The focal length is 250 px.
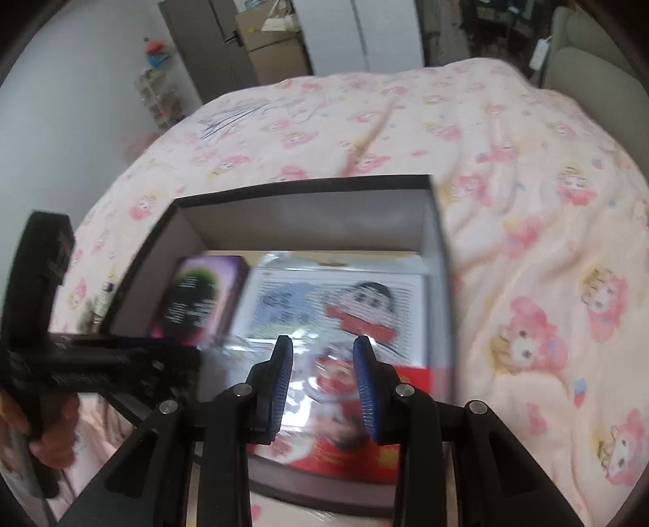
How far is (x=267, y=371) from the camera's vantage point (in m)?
0.093

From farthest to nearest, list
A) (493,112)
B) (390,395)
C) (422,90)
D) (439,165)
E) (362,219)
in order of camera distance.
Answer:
(422,90) → (493,112) → (439,165) → (362,219) → (390,395)

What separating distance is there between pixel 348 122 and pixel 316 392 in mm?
514

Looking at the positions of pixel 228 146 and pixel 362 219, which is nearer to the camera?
pixel 362 219

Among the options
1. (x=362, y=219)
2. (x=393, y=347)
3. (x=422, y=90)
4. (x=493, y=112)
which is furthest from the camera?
(x=422, y=90)

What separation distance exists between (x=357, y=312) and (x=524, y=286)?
6.65 inches

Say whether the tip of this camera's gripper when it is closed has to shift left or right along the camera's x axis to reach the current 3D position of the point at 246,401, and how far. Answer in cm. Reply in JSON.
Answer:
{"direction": "left", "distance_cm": 2.6}

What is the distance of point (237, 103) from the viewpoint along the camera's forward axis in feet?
2.716

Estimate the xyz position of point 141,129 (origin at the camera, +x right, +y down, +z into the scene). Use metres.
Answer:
(-1.629, -1.335, 1.552)

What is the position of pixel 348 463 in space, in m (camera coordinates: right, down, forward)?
(0.018, 0.124, 0.131)

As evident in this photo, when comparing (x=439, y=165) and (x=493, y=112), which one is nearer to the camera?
(x=439, y=165)

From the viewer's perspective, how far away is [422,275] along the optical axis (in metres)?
0.207

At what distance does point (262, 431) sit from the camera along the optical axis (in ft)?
0.215

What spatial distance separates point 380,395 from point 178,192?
1.812 ft

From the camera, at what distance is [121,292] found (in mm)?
195

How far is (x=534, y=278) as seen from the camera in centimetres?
18.3

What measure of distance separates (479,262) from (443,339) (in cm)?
13.9

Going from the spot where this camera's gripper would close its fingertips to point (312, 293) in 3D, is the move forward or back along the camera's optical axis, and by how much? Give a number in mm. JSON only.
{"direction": "forward", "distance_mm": 87}

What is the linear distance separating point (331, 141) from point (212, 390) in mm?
437

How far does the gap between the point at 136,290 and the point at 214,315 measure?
98 millimetres

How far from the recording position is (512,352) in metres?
0.162

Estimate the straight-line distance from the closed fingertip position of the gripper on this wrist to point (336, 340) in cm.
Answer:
6.1

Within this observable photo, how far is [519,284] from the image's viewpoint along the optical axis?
0.620ft

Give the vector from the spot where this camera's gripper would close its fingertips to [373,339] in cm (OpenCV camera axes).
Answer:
(3.9, 1.1, 5.4)

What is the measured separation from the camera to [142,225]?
0.423 m

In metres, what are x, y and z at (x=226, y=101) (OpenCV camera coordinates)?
(-0.439, -0.810, 0.897)

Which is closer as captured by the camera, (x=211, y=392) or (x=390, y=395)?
(x=390, y=395)
